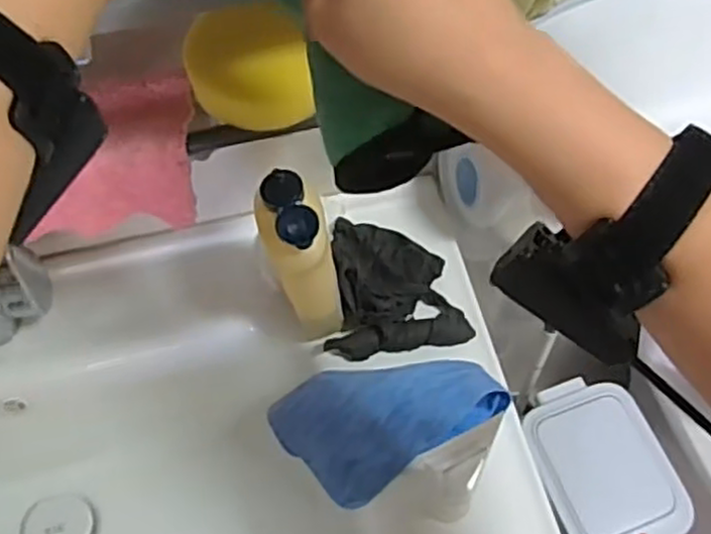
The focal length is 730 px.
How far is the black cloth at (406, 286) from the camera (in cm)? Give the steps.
Opposite edges: (325, 339), (471, 338)
True size ≈ 14.1 cm
Size in the image = √((471 − 325)² + (339 − 338)²) = 146 px
Depth = focal length × true size / size in the image = 730 × 14.1 / 146 = 70.5 cm
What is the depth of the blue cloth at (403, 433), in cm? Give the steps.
Opposite edges: (291, 457), (491, 375)
True size ≈ 19.1 cm
Size in the image = √((491 − 291)² + (457 − 375)²) = 216 px
Depth = focal length × true size / size in the image = 730 × 19.1 / 216 = 64.6 cm
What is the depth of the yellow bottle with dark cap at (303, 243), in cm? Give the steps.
Opposite edges: (278, 169), (320, 338)
True size ≈ 14.8 cm
Size in the image = √((320 − 278)² + (338 − 169)²) = 174 px
Depth = focal length × true size / size in the image = 730 × 14.8 / 174 = 62.1 cm
